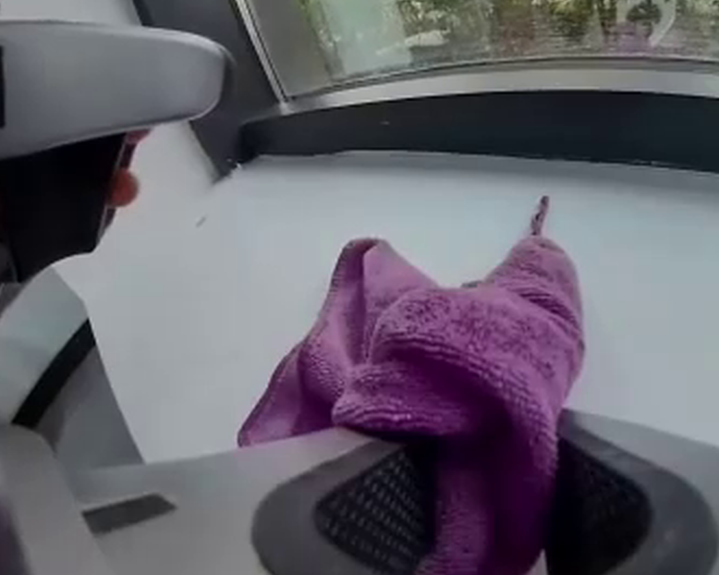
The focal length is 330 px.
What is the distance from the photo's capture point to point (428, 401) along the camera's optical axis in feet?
0.271

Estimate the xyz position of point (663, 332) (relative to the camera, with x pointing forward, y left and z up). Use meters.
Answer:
(0.096, -0.118, -0.023)

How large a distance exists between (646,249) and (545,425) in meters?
0.119

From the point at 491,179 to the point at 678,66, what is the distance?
16.8 centimetres

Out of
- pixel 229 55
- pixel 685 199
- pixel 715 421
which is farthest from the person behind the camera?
pixel 229 55

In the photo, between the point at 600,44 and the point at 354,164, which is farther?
the point at 354,164

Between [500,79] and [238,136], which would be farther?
[238,136]

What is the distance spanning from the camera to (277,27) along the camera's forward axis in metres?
0.412

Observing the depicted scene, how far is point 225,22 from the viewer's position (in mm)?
379

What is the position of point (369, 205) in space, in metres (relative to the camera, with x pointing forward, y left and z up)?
(0.258, -0.006, 0.063)

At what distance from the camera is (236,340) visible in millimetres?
228

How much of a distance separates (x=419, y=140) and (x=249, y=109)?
0.303 m

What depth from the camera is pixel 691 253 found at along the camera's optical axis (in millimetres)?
103

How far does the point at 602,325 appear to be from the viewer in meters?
0.113

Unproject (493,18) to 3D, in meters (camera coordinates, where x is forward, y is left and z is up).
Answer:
(0.225, -0.101, 0.246)

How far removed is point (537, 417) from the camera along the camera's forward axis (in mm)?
69

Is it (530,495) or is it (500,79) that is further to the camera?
(500,79)

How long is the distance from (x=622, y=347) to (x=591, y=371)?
0.017 meters

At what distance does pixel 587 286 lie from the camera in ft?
0.417

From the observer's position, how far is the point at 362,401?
0.092m

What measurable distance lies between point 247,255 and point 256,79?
0.984 ft

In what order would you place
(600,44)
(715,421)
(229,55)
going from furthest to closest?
(229,55), (600,44), (715,421)

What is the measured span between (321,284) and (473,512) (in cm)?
16.3
